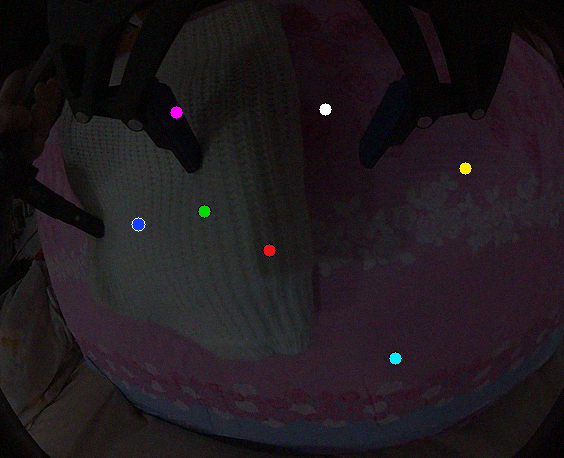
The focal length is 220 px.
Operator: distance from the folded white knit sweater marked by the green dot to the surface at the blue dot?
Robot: 5.3 centimetres
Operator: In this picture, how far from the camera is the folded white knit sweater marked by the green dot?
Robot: 10.7 centimetres
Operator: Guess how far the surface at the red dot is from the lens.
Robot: 10.9 centimetres
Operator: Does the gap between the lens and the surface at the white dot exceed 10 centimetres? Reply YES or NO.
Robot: YES
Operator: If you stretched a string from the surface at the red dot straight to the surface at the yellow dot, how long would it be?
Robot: 17.5 centimetres
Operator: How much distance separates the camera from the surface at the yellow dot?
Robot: 13.1 centimetres
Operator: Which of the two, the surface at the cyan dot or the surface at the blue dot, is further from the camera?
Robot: The surface at the cyan dot
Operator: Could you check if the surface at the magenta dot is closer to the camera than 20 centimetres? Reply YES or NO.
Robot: YES
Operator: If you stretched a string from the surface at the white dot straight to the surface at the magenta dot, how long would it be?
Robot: 11.2 centimetres
